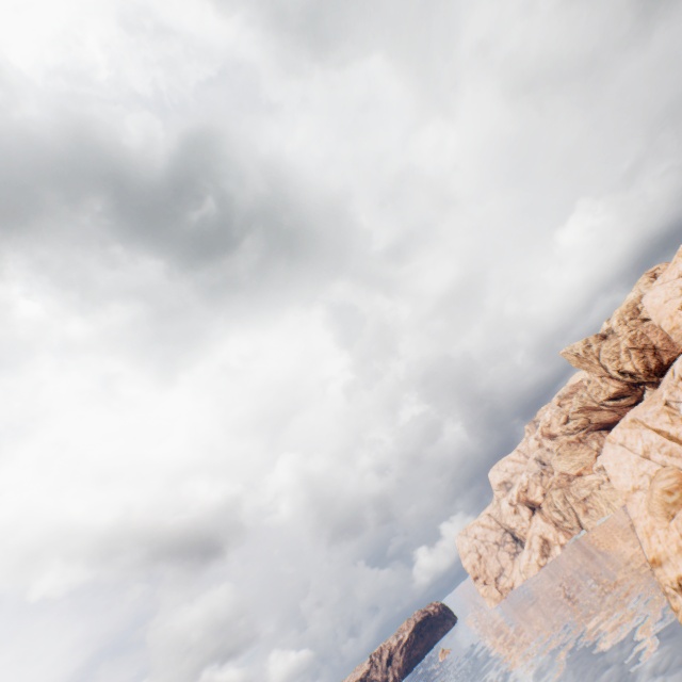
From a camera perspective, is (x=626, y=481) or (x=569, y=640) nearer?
(x=626, y=481)

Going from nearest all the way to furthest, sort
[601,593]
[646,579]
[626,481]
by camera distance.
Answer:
[626,481]
[646,579]
[601,593]

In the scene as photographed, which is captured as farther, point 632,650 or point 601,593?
point 601,593

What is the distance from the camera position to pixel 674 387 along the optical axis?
34.7m

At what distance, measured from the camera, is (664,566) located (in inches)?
1481

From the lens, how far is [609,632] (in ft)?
179

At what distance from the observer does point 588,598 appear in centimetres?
7212

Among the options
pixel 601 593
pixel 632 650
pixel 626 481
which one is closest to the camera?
pixel 626 481

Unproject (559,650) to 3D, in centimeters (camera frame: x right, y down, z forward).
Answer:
(3998, 5651, 6225)

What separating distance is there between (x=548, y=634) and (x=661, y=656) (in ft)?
133

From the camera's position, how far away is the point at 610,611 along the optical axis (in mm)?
60188

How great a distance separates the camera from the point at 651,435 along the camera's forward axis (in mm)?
39000

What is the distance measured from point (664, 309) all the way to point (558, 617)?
7453 centimetres

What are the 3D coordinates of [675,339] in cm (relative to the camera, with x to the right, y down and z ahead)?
(3695, -18, 3772)

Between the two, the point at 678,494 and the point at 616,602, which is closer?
the point at 678,494

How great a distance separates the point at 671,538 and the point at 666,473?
7.14 metres

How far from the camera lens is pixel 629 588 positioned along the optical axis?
61.7m

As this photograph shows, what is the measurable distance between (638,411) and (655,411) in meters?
2.79

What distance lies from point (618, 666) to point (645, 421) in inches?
1390

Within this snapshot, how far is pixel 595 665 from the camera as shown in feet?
163

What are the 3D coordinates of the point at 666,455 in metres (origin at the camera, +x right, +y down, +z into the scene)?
(35.80, 12.60, 37.50)

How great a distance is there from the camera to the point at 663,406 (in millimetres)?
35969

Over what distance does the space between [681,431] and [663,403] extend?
2.96m
